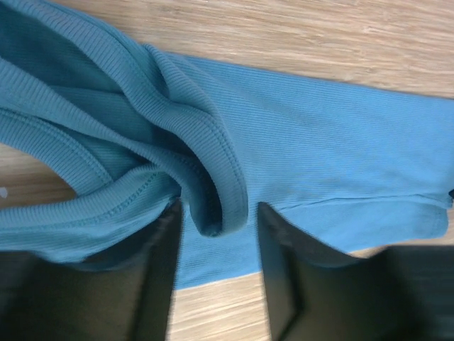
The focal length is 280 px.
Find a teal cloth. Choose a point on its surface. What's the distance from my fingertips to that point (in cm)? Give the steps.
Where the fingertips would meet: at (221, 206), depth ≈ 14.9 cm
Teal cloth: at (144, 127), depth ≈ 15.8 cm
Ahead = object depth − fingertip depth = 15.8 − 14.9 = 0.9 cm
Right of the fingertips ≈ -4.4 cm
Down from the fingertips ≈ -4.4 cm
Distance = √(ahead² + right² + down²) = √(0.9² + (-4.4)² + (-4.4)²) = 6.3 cm
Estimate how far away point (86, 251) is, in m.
0.163
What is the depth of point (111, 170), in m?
0.154
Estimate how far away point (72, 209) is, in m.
0.145
